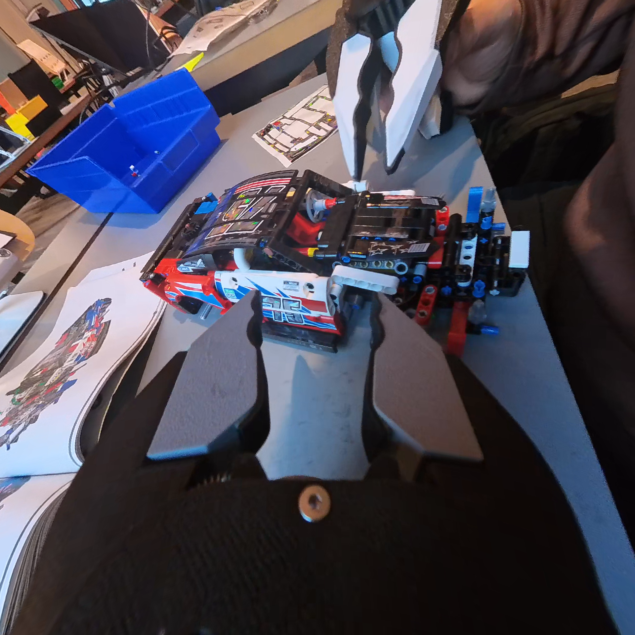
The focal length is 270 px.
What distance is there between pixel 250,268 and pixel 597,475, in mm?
My estimate is 208 mm.
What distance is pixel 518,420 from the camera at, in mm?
Around 130 mm.
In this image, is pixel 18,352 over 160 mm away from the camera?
Yes
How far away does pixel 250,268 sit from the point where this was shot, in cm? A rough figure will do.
Maybe 19 cm.
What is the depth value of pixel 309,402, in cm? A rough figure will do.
The depth is 17 cm.
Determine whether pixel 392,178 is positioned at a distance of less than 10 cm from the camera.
No
